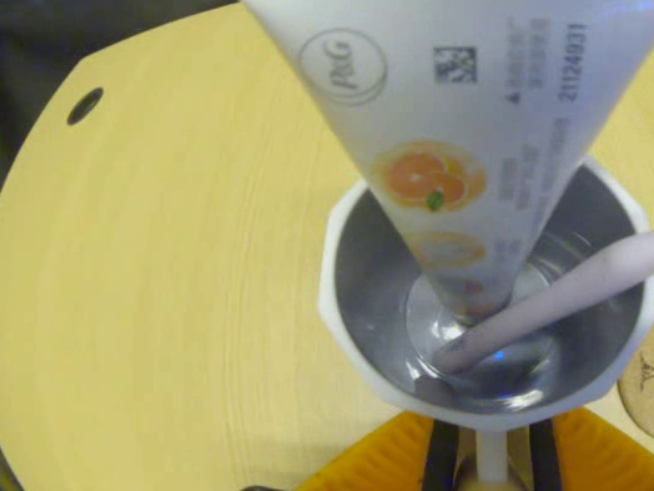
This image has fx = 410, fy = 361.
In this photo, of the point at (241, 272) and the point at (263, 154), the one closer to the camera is the point at (241, 272).
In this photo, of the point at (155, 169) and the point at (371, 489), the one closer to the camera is the point at (371, 489).
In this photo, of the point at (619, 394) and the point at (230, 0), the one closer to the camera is the point at (619, 394).
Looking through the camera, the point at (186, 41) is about 41.3 centimeters away.
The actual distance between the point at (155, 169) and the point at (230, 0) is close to 31.9 centimeters.
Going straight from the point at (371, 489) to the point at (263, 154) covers 24.0 centimeters.
